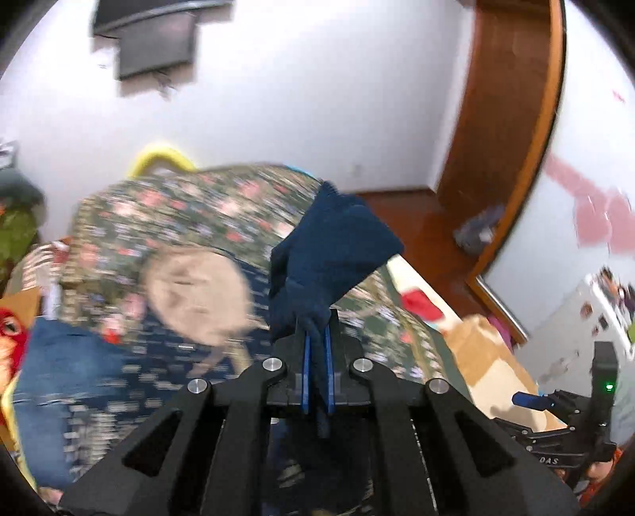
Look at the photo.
The distance from the camera to the point at 454,236 is 1.49 meters.
The point at 367,66 is at a depth of 1.14 meters.
The 3D distance between the point at 372,95 and the point at 454,236 comes to 1.10 meters.
The point at 227,60 sits 0.85 meters from the camera.
Looking through the camera, the point at 372,95 is about 1.29 meters away.
